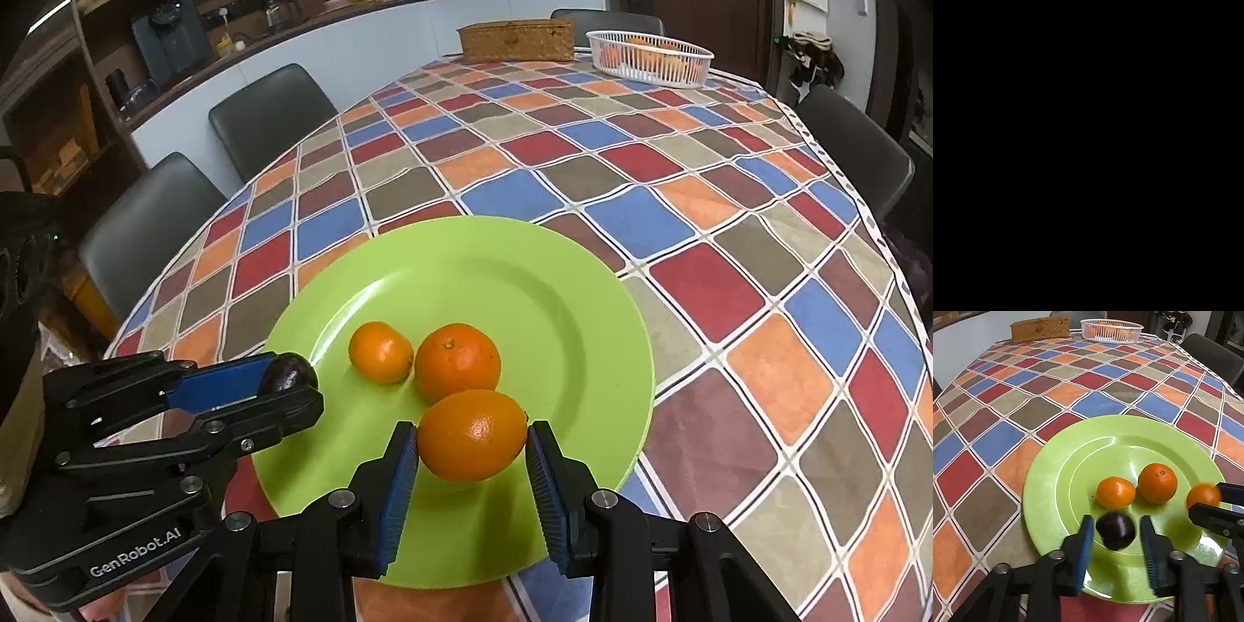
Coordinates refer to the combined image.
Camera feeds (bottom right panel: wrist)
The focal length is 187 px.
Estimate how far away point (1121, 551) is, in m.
0.152
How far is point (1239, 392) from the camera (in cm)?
179.4
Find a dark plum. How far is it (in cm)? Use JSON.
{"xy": [1116, 530], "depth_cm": 10.5}
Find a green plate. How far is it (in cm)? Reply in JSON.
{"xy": [1046, 485], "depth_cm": 16.9}
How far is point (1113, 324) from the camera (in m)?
0.630
